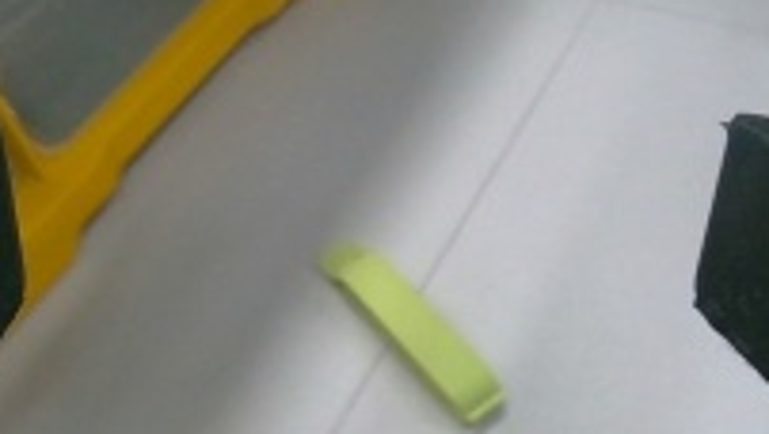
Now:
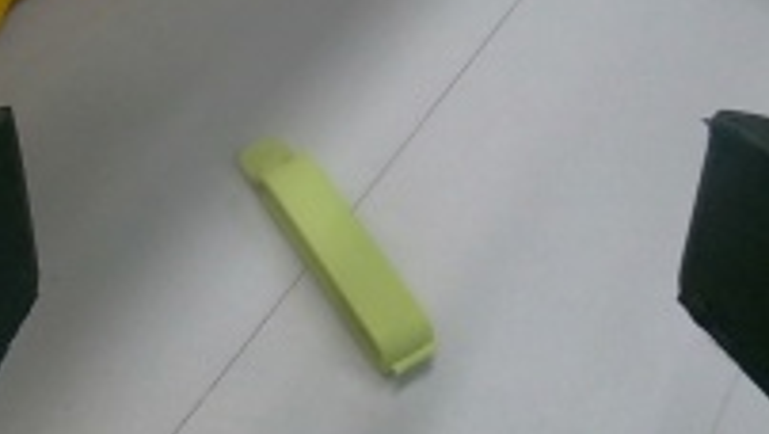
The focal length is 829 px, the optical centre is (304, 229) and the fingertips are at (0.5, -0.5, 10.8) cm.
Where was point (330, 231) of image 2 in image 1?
[400, 311]
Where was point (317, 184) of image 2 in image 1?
[386, 273]
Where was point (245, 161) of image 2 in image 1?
[324, 263]
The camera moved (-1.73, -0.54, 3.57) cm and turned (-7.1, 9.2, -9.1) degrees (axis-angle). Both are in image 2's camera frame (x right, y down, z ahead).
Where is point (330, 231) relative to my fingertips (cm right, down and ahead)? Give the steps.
In image 1: (400, 311)
Lens distortion: small
With the camera's turn undone = (400, 311) rotated by (7.1, -9.2, 9.1) degrees = (261, 212)
Parallax in x = 261 − 330 = -69 px
Pixels from centre = 261 − 304 = -43 px
Depth = (focal length × move right − pixels from centre × move ahead) / parallax = (829 × (-1.73) − (-43) × 3.57) / (-69) = (-1434.17 − (-153.51)) / (-69) = -1280.66 / (-69) = 18.6 cm
Right of the camera = (x − centre x) × depth / focal length = (330 − 304) × 18.6 / 829 = 0.6 cm
Down from the camera = (y − centre y) × depth / focal length = (231 − 229) × 18.6 / 829 = 0.0 cm
Offset = (right, down, depth) − fingertips = (0.6, 0.0, 18.6) − (0.5, -0.5, 10.8) = (0.1, 0.5, 7.8) cm
Would closing now pinch that exact spot? no
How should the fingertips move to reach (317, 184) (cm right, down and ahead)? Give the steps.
In image 1: (386, 273)
Lens distortion: small
With the camera's turn undone = (386, 273) rotated by (7.1, -9.2, 9.1) degrees = (253, 172)
Parallax in x = 253 − 317 = -64 px
Pixels from centre = 253 − 304 = -51 px
Depth = (focal length × move right − pixels from centre × move ahead) / parallax = (829 × (-1.73) − (-51) × 3.57) / (-64) = (-1434.17 − (-182.07)) / (-64) = -1252.1 / (-64) = 19.6 cm
Right of the camera = (x − centre x) × depth / focal length = (317 − 304) × 19.6 / 829 = 0.3 cm
Down from the camera = (y − centre y) × depth / focal length = (184 − 229) × 19.6 / 829 = -1.1 cm
Offset = (right, down, depth) − fingertips = (0.3, -1.1, 19.6) − (0.5, -0.5, 10.8) = (-0.2, -0.6, 8.8) cm
Would closing now pinch that exact spot? no
